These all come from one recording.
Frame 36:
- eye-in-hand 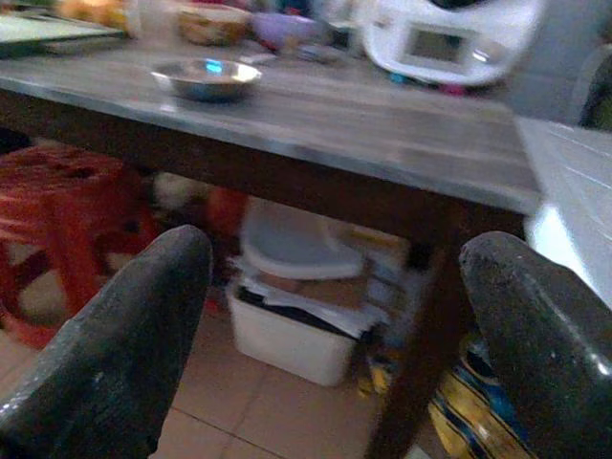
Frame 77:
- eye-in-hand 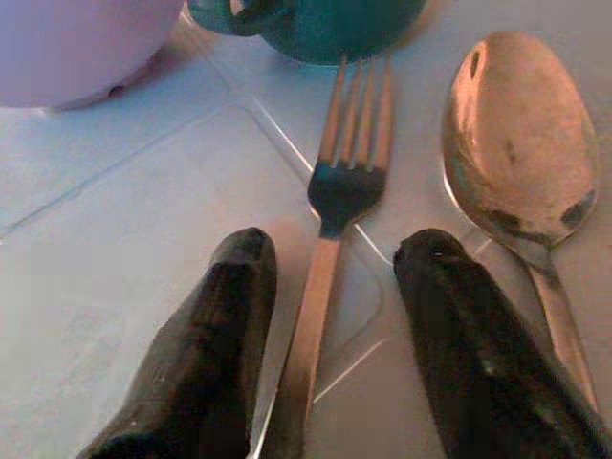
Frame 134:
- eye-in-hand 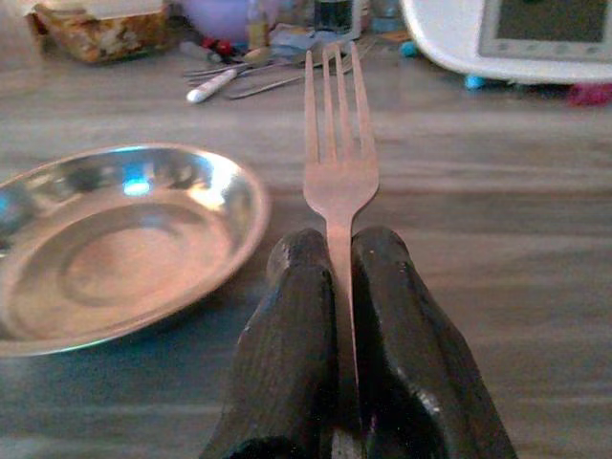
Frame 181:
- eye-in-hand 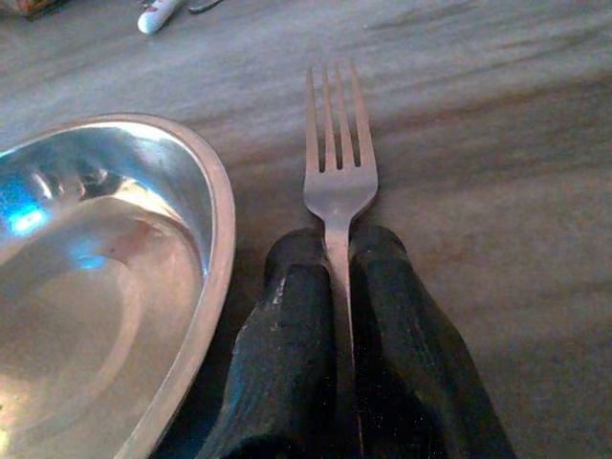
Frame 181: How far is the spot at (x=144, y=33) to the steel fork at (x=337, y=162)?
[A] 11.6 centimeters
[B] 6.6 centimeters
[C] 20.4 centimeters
[C]

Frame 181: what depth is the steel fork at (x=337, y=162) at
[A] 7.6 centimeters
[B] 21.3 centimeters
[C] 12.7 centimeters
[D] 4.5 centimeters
[C]

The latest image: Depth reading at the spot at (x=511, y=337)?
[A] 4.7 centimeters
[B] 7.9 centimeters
[B]

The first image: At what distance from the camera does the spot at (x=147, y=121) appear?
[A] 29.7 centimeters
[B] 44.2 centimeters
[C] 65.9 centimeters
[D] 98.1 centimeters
[B]

